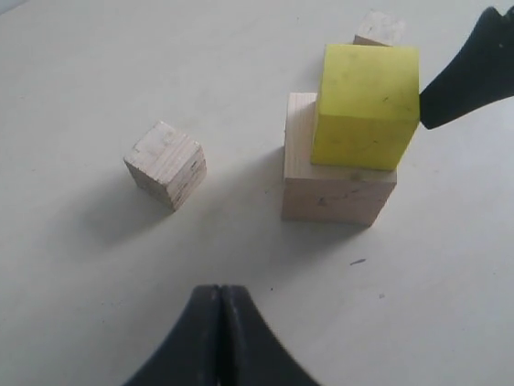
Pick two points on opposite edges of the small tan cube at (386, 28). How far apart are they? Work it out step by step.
Actual size ≈ 4.2 cm
Edge pixels: (358, 27), (403, 30)
Size in the image = sqrt((403 - 358)^2 + (30 - 27)^2) = 45 px
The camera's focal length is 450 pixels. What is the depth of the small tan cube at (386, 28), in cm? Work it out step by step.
Depth = focal length * actual size / size in the image = 450 * 4.2 / 45 = 42.0 cm
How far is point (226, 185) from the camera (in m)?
0.423
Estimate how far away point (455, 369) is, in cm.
33.9
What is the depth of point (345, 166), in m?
0.328
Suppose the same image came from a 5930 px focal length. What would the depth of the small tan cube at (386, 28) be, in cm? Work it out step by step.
Depth = focal length * actual size / size in the image = 5930 * 4.2 / 45 = 553.5 cm
